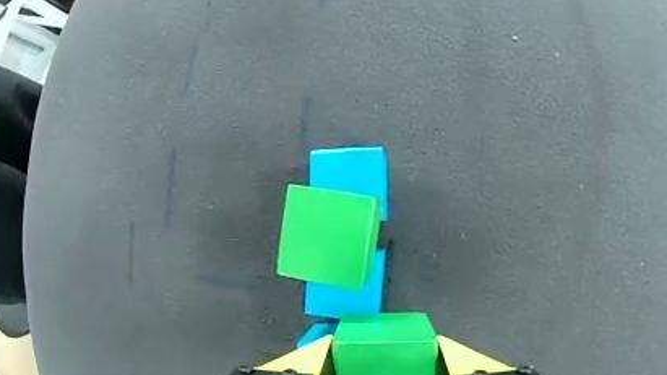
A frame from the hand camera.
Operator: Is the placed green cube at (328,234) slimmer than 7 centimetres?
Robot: Yes.
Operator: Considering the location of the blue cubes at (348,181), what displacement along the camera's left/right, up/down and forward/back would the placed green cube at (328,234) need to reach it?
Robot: 0.3 centimetres right, 2.0 centimetres up, 3.0 centimetres forward.
